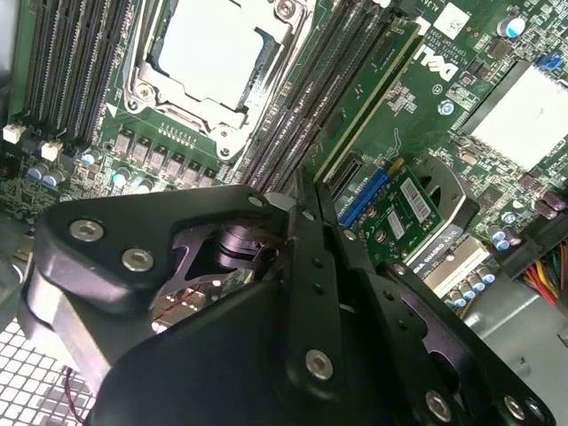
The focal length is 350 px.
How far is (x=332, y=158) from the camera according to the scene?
0.168 m

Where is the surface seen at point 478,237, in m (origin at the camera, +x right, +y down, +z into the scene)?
(0.130, 0.018, 0.232)

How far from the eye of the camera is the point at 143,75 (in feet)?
0.583

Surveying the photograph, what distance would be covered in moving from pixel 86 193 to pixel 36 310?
16.8 cm

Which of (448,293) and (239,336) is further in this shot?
(448,293)

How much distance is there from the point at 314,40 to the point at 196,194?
0.365ft

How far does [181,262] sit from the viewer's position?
98 mm

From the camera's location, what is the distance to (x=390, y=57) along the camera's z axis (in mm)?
154

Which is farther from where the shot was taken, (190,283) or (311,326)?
(190,283)

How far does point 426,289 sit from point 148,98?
162 millimetres

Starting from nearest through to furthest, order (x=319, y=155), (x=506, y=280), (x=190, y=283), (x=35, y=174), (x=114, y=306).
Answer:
(x=114, y=306)
(x=190, y=283)
(x=319, y=155)
(x=35, y=174)
(x=506, y=280)

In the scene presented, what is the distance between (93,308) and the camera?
0.227 ft

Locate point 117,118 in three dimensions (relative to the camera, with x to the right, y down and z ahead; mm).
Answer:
(-93, -52, 197)

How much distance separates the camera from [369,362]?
7.9 cm

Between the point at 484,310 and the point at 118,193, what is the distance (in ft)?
0.864

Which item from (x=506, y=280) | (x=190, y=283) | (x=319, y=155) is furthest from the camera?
(x=506, y=280)

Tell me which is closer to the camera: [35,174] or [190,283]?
[190,283]

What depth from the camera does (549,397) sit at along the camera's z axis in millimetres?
191

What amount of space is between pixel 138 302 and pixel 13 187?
0.215 meters

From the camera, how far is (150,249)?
77mm

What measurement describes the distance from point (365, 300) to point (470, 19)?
151 millimetres

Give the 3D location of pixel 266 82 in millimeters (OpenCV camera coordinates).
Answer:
(-8, -66, 181)

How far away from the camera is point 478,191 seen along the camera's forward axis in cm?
21.4
